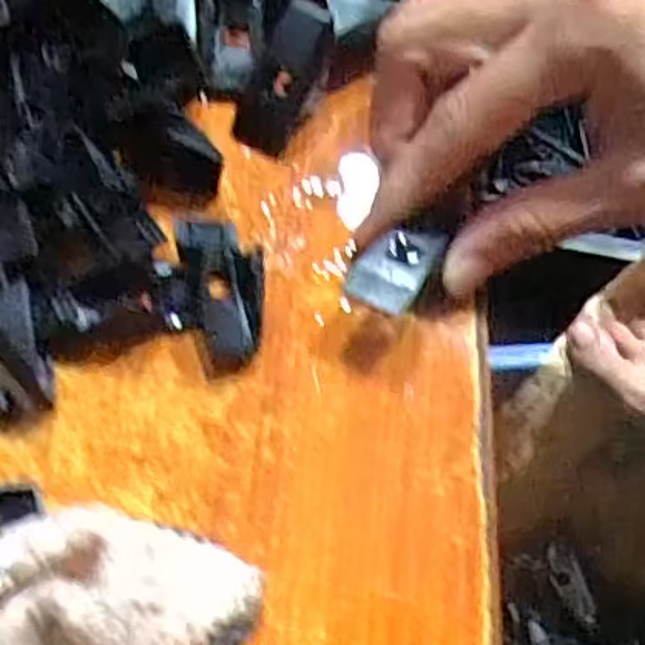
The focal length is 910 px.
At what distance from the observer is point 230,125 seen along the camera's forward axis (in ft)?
0.900

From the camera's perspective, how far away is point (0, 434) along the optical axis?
9.21 inches

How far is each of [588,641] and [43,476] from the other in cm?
48.2

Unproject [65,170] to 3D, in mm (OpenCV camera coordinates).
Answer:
(-68, -40, 248)

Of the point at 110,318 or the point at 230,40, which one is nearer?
the point at 110,318

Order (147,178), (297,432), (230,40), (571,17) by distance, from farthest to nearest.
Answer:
(230,40), (147,178), (297,432), (571,17)

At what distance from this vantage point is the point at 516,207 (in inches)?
9.11

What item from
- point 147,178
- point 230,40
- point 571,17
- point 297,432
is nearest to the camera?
point 571,17

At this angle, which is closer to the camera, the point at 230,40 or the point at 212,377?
the point at 212,377

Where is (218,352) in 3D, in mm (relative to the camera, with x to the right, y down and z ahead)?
(-27, 8, 241)

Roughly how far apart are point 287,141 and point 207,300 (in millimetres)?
58

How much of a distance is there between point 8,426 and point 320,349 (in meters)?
0.082

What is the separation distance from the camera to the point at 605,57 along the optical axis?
8.17 inches

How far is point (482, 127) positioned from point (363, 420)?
7.8cm

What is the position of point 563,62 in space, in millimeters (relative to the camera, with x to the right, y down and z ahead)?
(55, -60, 210)

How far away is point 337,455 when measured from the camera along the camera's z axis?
22.8 centimetres

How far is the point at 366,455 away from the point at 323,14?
0.127 m

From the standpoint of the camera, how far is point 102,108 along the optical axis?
249 millimetres

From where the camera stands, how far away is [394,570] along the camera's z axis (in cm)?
21.4

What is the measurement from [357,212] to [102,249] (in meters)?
0.069

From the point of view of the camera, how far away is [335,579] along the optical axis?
8.43 inches

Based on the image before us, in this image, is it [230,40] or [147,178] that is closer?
[147,178]

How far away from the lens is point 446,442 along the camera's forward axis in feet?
0.750
